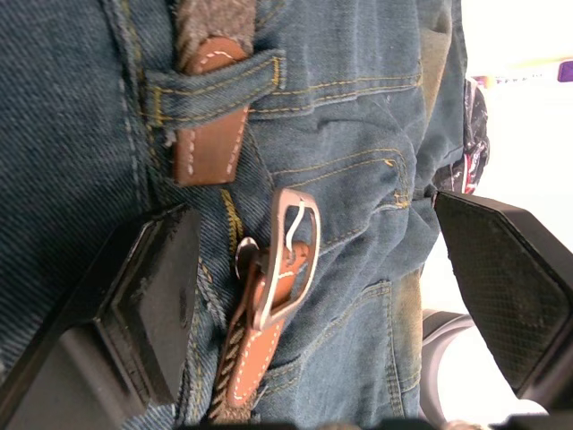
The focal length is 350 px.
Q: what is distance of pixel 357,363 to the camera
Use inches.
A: 9.0 in
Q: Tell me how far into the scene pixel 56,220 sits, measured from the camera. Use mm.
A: 77 mm
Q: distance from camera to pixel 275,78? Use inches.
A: 4.3 in
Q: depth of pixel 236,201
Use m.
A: 0.112 m
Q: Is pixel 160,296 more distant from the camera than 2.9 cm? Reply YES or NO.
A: YES
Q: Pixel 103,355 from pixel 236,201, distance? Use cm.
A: 6.2 cm
